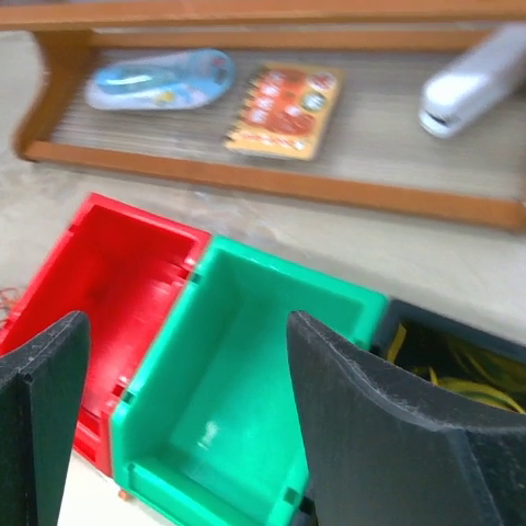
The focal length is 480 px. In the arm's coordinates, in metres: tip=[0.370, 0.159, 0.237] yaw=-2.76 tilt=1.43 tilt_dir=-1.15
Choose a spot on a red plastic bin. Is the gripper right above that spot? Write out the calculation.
Red plastic bin: at (123, 258)
Going straight down, the gripper lands at: (295, 444)
Error right in the picture ≈ -0.133 m
Error up in the picture ≈ 0.166 m
Picture right, in the arm's axes = (cos(yaw), sin(yaw)) = (cos(-2.76), sin(-2.76)) = (-0.928, -0.372)
Picture up, in the arm's axes = (-sin(yaw), cos(yaw)) = (0.372, -0.928)
Move = error right · picture right + error up · picture up = -0.133 · (-0.928, -0.372) + 0.166 · (0.372, -0.928) = (0.185, -0.105) m
New position = tip + move = (0.370, 0.159) + (0.185, -0.105) = (0.555, 0.054) m
Length of the move = √(0.185² + (-0.105)²) = 0.213 m
Lined up (within 0.02 m)? 0.213 ≥ 0.02, so no
